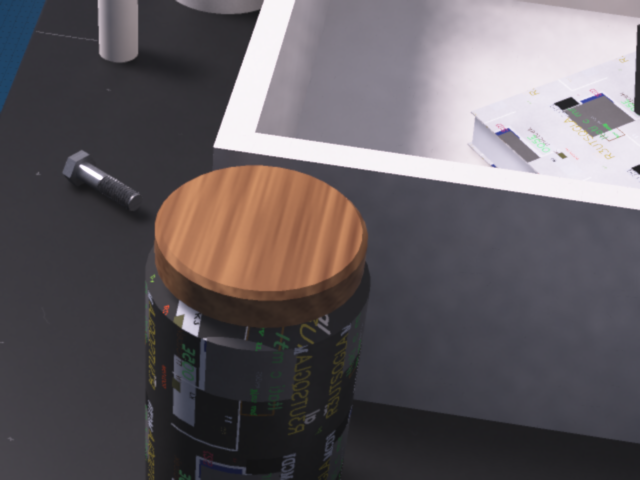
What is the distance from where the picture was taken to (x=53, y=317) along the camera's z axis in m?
0.540

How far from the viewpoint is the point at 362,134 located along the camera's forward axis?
2.201 ft

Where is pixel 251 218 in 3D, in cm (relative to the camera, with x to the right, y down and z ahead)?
(-2.2, -0.7, 38.6)

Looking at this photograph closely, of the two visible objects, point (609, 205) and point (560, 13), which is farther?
point (560, 13)

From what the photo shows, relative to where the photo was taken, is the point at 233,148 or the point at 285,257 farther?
the point at 233,148

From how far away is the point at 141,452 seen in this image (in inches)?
19.05

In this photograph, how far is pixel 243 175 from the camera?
403 millimetres

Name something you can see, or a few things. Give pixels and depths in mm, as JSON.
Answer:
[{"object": "jar", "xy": [253, 327], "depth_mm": 368}]

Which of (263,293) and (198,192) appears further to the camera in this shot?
(198,192)

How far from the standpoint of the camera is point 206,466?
40.5 centimetres

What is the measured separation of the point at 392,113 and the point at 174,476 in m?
0.326

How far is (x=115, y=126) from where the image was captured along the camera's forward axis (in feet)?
2.167

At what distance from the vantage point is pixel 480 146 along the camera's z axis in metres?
0.661

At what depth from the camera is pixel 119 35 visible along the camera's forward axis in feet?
2.294

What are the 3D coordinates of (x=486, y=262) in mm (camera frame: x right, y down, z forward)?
(64, 9, 462)

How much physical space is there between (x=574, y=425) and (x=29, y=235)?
27.0 centimetres

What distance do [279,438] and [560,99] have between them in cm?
33.5

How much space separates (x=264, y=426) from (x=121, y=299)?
0.182 m
